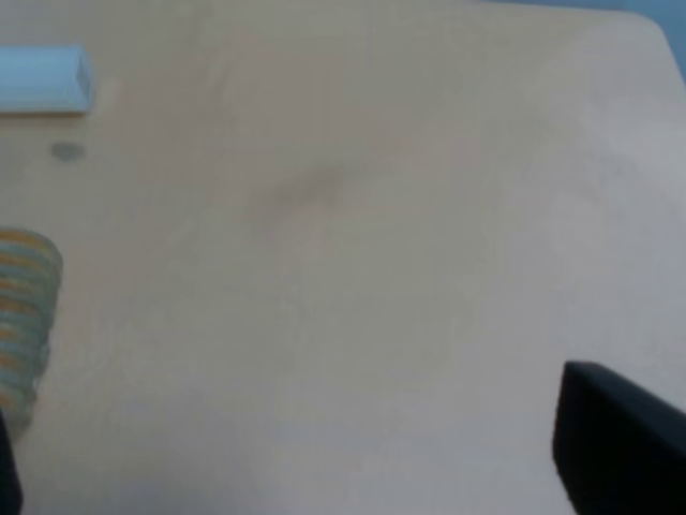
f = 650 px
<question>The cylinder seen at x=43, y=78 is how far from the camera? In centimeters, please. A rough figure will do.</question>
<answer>34 cm</answer>
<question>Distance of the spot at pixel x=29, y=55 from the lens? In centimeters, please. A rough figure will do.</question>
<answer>34 cm</answer>
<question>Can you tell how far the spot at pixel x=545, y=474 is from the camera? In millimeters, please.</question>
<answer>256 mm</answer>
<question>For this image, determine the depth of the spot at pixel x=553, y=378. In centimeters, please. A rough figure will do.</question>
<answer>28 cm</answer>
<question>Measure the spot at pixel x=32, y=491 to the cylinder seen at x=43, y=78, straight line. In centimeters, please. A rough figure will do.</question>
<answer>20 cm</answer>
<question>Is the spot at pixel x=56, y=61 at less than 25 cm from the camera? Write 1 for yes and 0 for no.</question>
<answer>0</answer>
